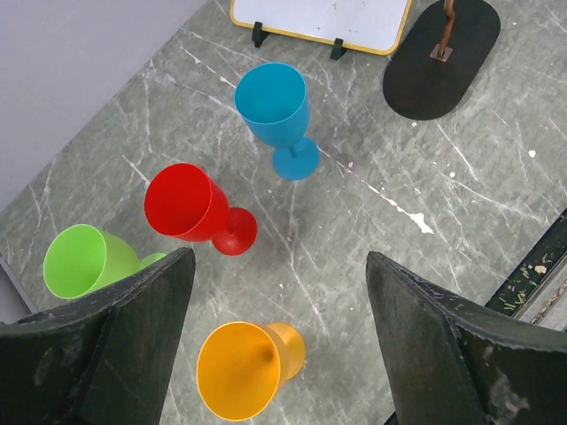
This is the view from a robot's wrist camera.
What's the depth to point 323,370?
45.1 cm

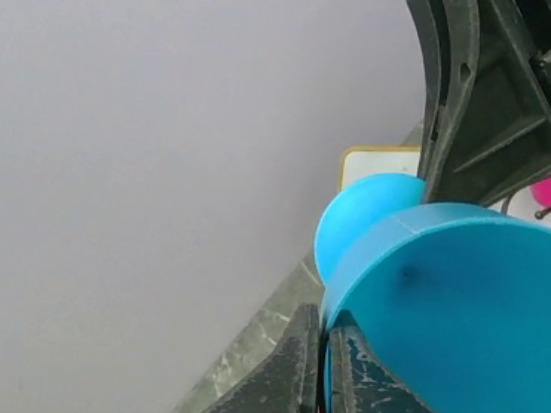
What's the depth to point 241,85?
72.0 cm

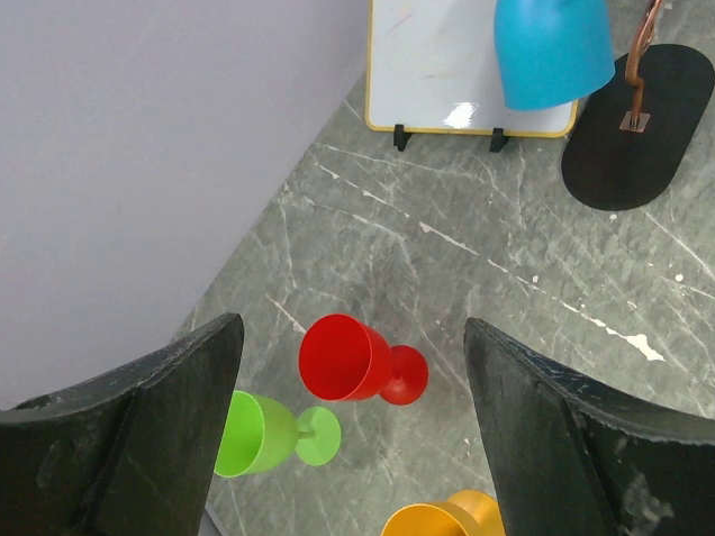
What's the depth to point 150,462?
9.1 cm

